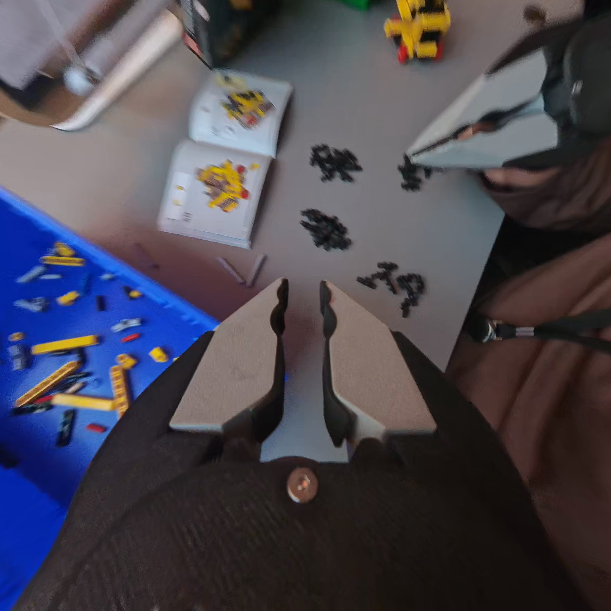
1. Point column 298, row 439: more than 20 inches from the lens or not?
No.
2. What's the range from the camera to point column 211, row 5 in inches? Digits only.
10.4
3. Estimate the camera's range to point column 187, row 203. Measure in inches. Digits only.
11.1
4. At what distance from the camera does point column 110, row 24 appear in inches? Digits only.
9.7
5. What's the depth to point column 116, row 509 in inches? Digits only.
1.9
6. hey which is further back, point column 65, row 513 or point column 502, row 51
point column 502, row 51
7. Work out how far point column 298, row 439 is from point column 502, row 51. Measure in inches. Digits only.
22.6
